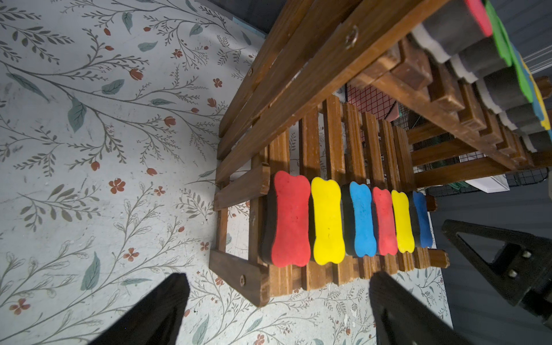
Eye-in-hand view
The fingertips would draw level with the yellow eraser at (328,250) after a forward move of 6 cm.
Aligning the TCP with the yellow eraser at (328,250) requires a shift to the right.
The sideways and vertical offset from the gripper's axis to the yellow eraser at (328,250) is 5 cm right and 4 cm down.
